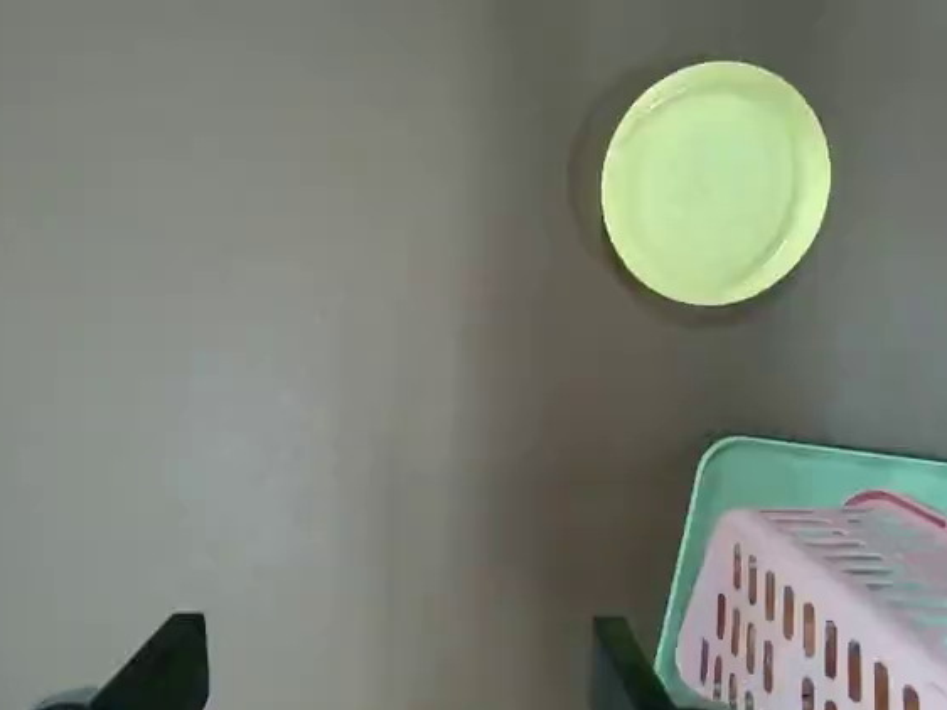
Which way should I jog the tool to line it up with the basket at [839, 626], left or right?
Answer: right
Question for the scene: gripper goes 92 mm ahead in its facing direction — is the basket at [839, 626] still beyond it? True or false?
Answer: true
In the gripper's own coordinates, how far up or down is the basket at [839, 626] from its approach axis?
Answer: 70 mm down
